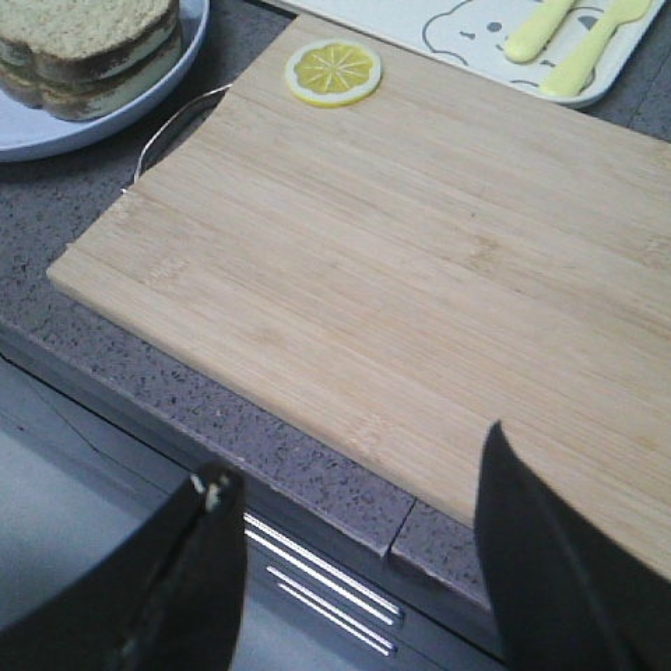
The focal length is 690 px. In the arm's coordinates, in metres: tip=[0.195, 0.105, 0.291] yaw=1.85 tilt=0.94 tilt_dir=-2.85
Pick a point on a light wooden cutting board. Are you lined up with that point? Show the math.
Light wooden cutting board: at (435, 259)
Where the gripper would land if lowered straight down: (373, 655)
Offset right in the image ≈ 0.037 m
Offset up in the image ≈ 0.177 m
Image right, in the arm's axes = (cos(yaw), sin(yaw)) = (cos(1.85), sin(1.85)) = (-0.276, 0.961)
Image up, in the arm's axes = (-sin(yaw), cos(yaw)) = (-0.961, -0.276)
Move = offset right · image right + offset up · image up = 0.037 · (-0.276, 0.961) + 0.177 · (-0.961, -0.276) = (-0.180, -0.013) m
Target = tip + move = (0.195, 0.105) + (-0.180, -0.013) = (0.015, 0.092) m
Distance to move = √((-0.180)² + (-0.013)²) = 0.180 m
Lined up (within 0.02 m)? 0.180 ≥ 0.02, so no
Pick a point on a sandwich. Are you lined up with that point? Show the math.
Sandwich: at (74, 59)
Where the gripper would land if lowered straight down: (373, 655)
Offset right in the image ≈ -0.153 m
Offset up in the image ≈ 0.296 m
Image right, in the arm's axes = (cos(yaw), sin(yaw)) = (cos(1.85), sin(1.85)) = (-0.276, 0.961)
Image up, in the arm's axes = (-sin(yaw), cos(yaw)) = (-0.961, -0.276)
Move = offset right · image right + offset up · image up = -0.153 · (-0.276, 0.961) + 0.296 · (-0.961, -0.276) = (-0.242, -0.229) m
Target = tip + move = (0.195, 0.105) + (-0.242, -0.229) = (-0.047, -0.124) m
Distance to move = √((-0.242)² + (-0.229)²) = 0.333 m
Lined up (within 0.02 m)? 0.333 ≥ 0.02, so no
